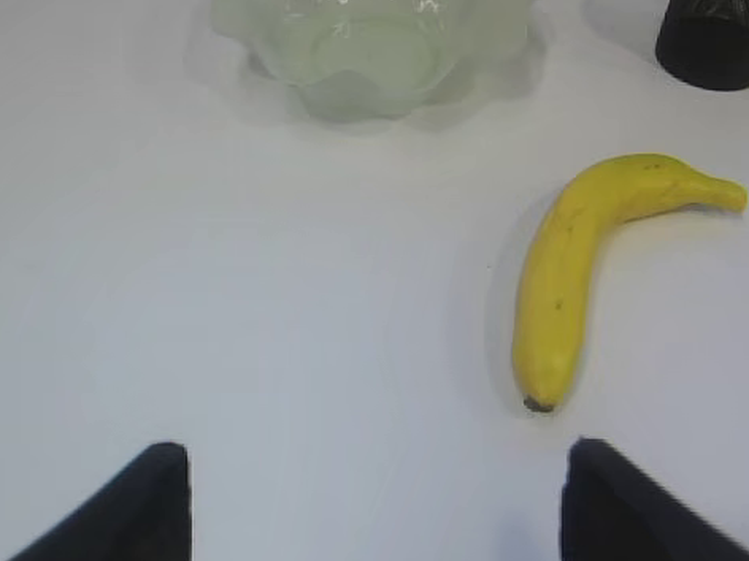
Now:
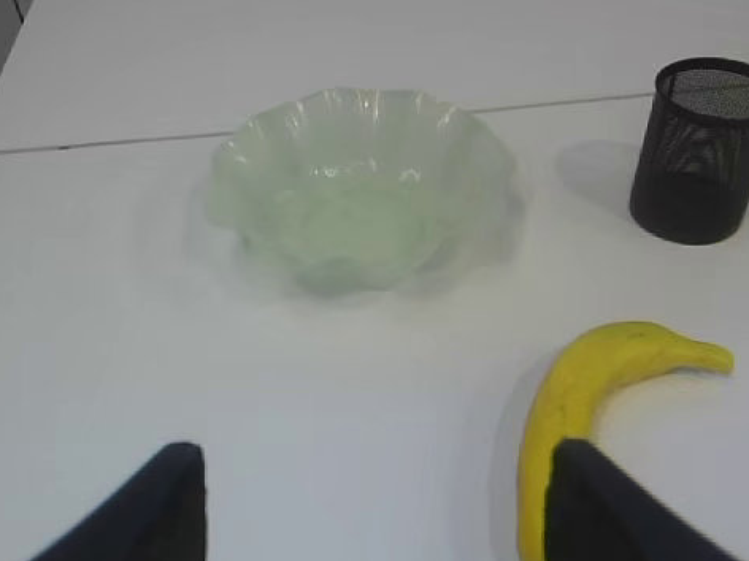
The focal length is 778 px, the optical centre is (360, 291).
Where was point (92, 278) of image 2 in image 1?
[92, 91]
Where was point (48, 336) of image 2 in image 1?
[46, 144]
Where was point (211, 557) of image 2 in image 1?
[209, 355]
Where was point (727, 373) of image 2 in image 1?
[738, 213]
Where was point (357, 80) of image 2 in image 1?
out of view
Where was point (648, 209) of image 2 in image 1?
[674, 53]
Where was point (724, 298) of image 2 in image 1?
[744, 143]
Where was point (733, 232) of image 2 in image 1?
out of view
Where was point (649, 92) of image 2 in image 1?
out of view
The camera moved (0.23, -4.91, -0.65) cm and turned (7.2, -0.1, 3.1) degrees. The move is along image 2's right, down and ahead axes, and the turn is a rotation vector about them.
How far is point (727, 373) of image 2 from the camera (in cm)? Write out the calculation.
Match in image 1: (738, 213)
Lens distortion: small
Corrected for the turn = (738, 213) rotated by (-7.2, 0.1, -3.1) degrees = (735, 291)
Parallax in y = 291 − 373 = -82 px
Pixels from centre = 291 − 291 = 0 px
Depth = (focal length × move down − pixels from centre × move ahead) / parallax = (778 × (-4.91) − 0 × (-0.65)) / (-82) = (-3819.98 − 0) / (-82) = -3819.98 / (-82) = 46.6 cm
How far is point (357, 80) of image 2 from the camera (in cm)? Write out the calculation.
Match in image 1: out of view, so can't triangulate
Depth by eye ≈ 74.2 cm
